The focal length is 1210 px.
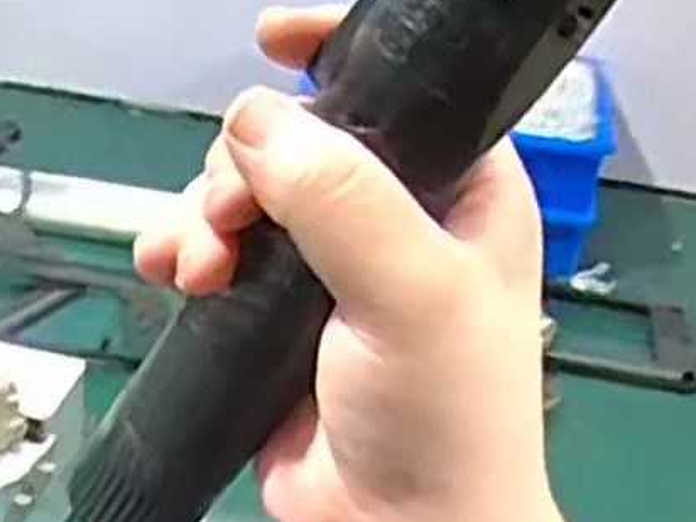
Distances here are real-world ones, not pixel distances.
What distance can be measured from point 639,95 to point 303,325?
576 millimetres

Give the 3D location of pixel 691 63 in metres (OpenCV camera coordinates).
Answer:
(0.214, -0.123, 0.759)

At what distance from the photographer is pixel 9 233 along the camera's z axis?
0.734m

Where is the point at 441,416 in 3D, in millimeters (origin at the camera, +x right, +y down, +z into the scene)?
(19, 31, 247)

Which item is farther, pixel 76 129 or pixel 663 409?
pixel 76 129

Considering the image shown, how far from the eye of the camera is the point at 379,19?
247mm

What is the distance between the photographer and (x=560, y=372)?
676 millimetres

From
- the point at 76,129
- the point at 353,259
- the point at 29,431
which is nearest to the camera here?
the point at 353,259

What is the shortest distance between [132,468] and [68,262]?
446 millimetres

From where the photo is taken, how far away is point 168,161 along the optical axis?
97.1cm

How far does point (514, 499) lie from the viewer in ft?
0.858

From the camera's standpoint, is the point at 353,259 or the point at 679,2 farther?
the point at 679,2

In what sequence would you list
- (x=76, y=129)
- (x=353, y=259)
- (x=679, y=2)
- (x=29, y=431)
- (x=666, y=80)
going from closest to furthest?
(x=353, y=259), (x=29, y=431), (x=679, y=2), (x=666, y=80), (x=76, y=129)

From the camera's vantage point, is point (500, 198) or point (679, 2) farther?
point (679, 2)

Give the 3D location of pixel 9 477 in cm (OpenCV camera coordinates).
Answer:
(-13.1, 8.4, 46.7)

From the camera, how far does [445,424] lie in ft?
0.813

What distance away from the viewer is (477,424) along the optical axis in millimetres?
252

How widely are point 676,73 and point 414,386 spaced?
578 millimetres

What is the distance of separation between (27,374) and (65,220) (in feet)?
0.798

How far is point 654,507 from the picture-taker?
0.664m

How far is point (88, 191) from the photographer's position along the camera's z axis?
2.559 feet

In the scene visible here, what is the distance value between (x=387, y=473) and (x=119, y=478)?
0.070 m

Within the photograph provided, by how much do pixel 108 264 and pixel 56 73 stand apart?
0.632m
